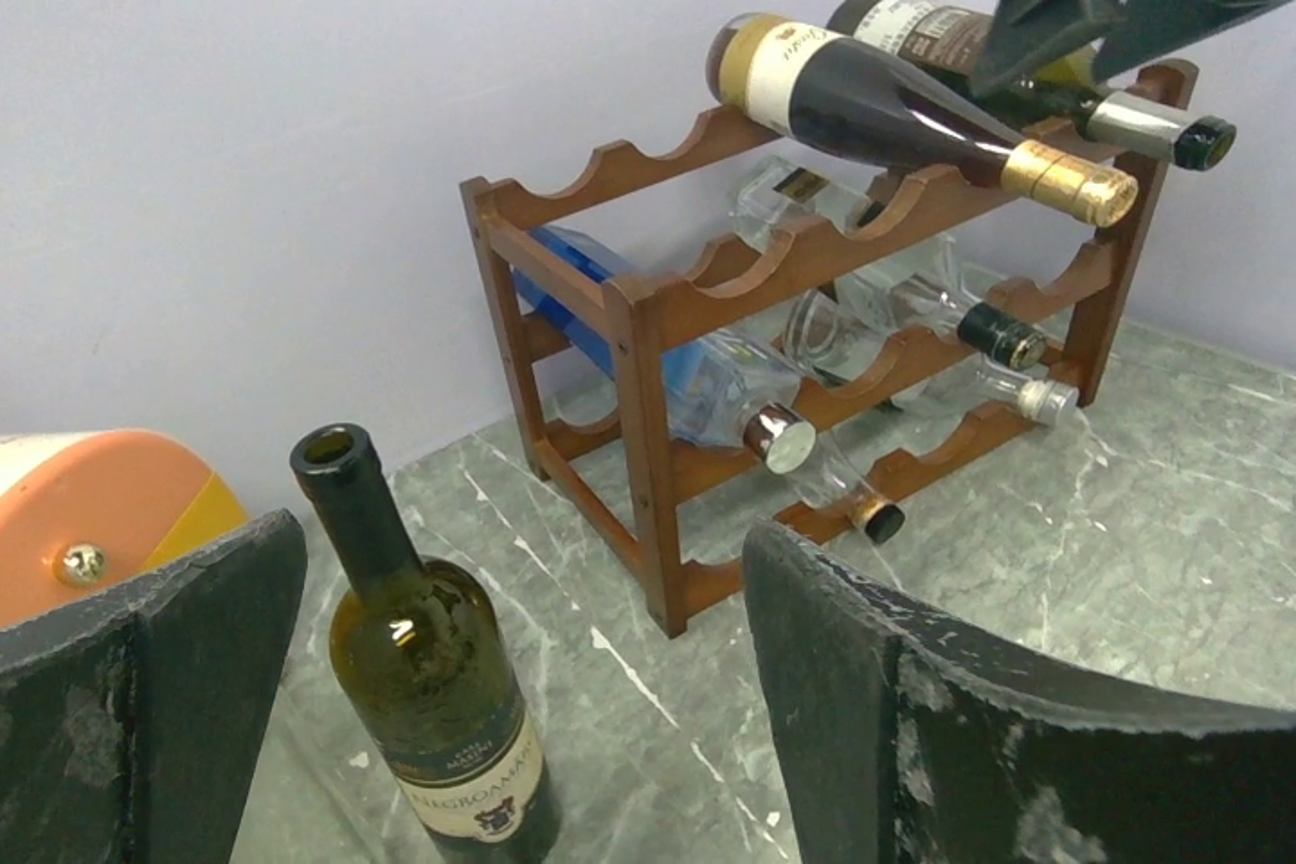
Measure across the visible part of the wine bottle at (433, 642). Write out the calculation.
True size ≈ 6.9 cm
Edge pixels: (338, 677), (495, 620)
Size in the image = √((495 − 338)² + (677 − 620)²) = 167 px
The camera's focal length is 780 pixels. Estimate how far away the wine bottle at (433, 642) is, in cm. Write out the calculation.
Depth = focal length × true size / size in the image = 780 × 6.9 / 167 = 32.2 cm
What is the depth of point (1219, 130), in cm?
43.4
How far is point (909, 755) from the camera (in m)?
0.08
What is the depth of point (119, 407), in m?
0.60
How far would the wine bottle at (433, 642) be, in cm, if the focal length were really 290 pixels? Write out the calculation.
Depth = focal length × true size / size in the image = 290 × 6.9 / 167 = 12.0 cm
